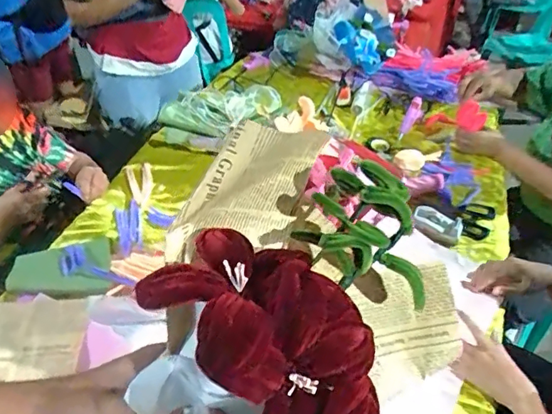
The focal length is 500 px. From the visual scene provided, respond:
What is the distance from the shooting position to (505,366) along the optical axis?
768 mm

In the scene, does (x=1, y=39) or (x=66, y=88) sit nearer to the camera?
(x=1, y=39)

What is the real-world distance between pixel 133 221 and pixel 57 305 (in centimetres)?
29.8

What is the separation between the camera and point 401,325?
1.420 feet

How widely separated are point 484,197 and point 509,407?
0.522 meters

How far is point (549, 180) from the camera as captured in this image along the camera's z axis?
1.271 meters

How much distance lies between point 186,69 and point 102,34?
470mm

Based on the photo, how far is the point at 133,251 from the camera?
1.034 meters

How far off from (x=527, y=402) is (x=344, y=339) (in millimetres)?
567

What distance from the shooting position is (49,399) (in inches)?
15.34

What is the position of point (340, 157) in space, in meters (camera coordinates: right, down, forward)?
(0.140, -0.109, 1.086)

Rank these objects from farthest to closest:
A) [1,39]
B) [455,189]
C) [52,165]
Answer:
[1,39] → [52,165] → [455,189]

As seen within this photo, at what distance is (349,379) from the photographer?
1.036 ft

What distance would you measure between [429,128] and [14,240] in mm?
1154

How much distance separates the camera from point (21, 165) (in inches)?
50.84

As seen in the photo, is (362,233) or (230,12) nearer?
(362,233)

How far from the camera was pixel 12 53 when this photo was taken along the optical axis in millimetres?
2067

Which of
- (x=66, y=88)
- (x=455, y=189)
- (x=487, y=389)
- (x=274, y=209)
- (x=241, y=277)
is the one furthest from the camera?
(x=66, y=88)

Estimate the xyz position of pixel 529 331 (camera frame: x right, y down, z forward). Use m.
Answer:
(0.753, 0.370, 1.478)

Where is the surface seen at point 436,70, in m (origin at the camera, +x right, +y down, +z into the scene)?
(0.455, -0.387, 1.414)

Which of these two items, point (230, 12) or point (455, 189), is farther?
point (230, 12)

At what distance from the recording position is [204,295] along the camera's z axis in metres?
0.315

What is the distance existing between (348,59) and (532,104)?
23.39 inches
